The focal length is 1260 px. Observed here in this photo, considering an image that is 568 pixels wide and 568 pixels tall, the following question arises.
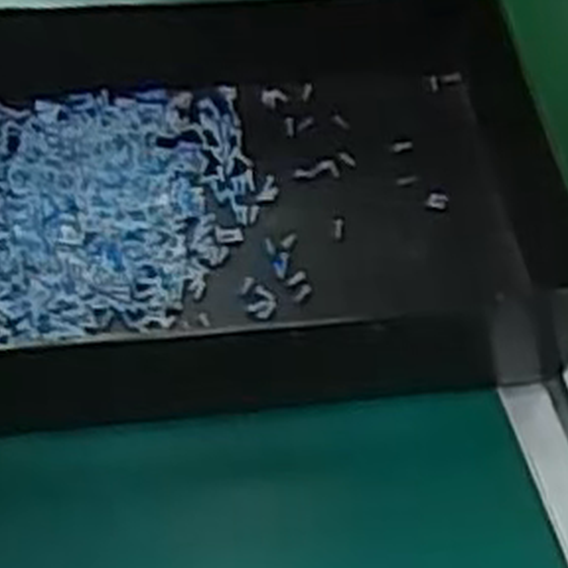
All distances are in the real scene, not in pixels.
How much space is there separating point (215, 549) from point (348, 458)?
0.184 ft

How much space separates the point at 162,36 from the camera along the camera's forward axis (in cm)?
49.9

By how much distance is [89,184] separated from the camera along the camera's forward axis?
480 millimetres

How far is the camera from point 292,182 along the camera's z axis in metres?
0.495

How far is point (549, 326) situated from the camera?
43.0cm

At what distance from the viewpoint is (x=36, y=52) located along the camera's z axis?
1.626ft

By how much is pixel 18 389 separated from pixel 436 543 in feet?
0.488

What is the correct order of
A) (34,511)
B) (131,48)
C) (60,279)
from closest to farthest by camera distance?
(34,511) < (60,279) < (131,48)

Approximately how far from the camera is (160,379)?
0.410 meters

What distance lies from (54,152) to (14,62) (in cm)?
4.3

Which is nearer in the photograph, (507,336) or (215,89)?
(507,336)

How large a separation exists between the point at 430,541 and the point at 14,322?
0.165m

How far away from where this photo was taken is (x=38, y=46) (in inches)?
19.45

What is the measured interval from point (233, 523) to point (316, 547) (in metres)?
0.029

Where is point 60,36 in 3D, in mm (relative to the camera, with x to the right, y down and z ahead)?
(-87, -95, 491)

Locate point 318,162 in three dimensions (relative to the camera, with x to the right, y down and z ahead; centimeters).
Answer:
(1.3, -4.8, 50.3)

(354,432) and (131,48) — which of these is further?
(131,48)

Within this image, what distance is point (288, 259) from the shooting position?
471mm

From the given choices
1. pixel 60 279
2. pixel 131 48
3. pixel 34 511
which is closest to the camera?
pixel 34 511

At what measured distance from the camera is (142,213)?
18.73 inches

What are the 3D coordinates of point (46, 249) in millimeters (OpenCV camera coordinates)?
(-87, -12, 459)

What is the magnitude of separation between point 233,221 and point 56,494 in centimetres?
12.9

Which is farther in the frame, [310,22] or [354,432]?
[310,22]
